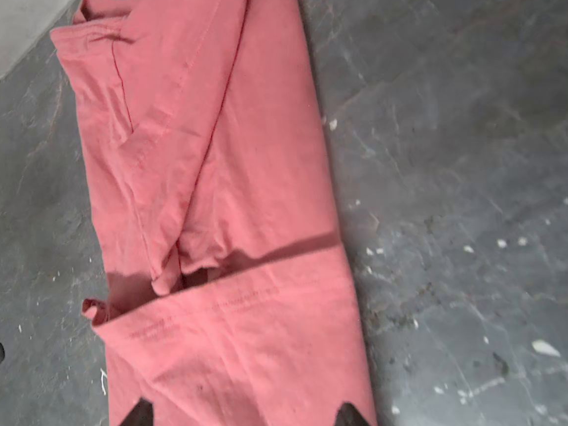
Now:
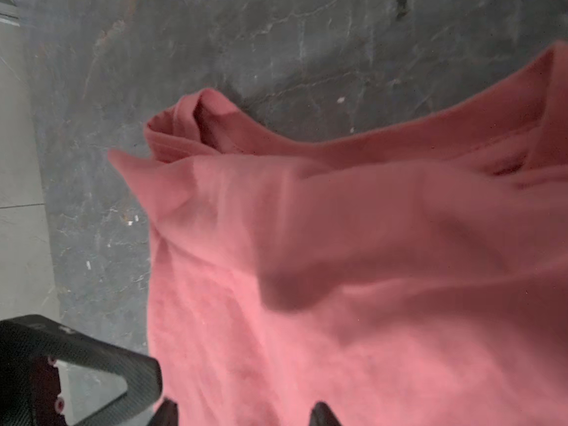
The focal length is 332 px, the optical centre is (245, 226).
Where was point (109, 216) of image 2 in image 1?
[37, 279]
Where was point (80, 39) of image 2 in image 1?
[15, 153]
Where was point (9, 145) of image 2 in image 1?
out of view
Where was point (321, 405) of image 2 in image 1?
on the gripper
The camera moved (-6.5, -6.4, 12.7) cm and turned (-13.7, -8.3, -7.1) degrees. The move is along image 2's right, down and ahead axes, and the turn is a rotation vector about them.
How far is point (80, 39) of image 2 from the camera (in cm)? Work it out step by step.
In image 1: (15, 153)
Lens distortion: small, but non-square pixels can throw off triangulation
Estimated depth ≈ 32.4 cm
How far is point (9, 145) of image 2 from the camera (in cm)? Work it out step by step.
In image 1: out of view, so can't triangulate
Estimated depth ≈ 52.9 cm
